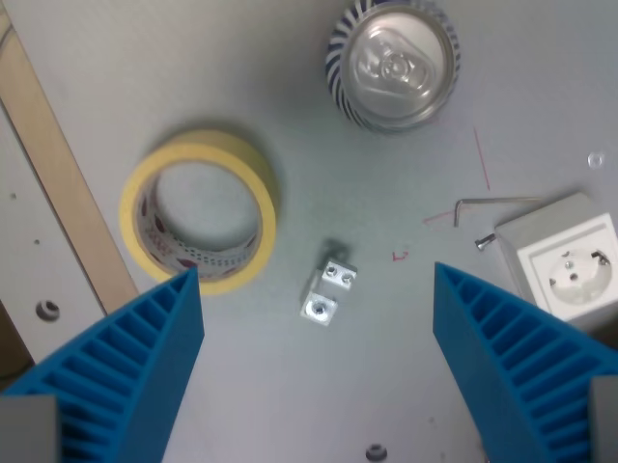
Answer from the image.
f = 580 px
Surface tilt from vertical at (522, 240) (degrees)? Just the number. 3
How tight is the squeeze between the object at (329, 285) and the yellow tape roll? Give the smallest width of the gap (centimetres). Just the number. 4
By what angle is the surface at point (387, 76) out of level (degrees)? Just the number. 4
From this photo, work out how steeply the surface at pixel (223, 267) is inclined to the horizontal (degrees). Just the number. 88
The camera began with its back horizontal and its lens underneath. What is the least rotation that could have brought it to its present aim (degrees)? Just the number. 19
